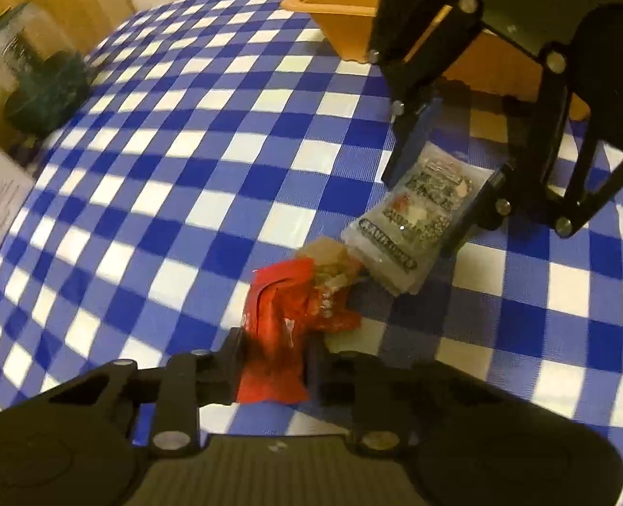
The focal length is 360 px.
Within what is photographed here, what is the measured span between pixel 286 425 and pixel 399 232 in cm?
10.7

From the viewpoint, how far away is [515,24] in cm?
9.0

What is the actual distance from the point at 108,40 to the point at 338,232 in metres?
0.538

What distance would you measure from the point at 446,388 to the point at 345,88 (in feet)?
0.789

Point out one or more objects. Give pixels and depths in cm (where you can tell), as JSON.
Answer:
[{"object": "orange basket", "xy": [334, 5], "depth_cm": 20.9}, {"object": "red snack packet", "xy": [277, 331], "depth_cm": 14.5}, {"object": "glass jar", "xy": [31, 68]}]

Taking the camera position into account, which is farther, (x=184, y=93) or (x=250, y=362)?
(x=184, y=93)

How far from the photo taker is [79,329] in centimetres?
20.1

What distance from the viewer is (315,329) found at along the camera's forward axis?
15.5 cm

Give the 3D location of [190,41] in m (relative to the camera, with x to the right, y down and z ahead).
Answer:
(-0.138, -0.254, 0.357)

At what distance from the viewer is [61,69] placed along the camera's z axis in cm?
30.1

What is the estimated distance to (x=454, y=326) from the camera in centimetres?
16.4

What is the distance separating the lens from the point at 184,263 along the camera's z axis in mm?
210

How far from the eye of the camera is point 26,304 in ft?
0.720

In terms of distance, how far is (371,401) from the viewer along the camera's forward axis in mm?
76

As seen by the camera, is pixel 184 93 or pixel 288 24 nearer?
pixel 184 93

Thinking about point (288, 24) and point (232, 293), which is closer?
point (232, 293)

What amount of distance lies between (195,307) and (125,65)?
0.368 m

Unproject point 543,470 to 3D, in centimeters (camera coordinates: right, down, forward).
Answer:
(4.3, 3.9, 4.6)
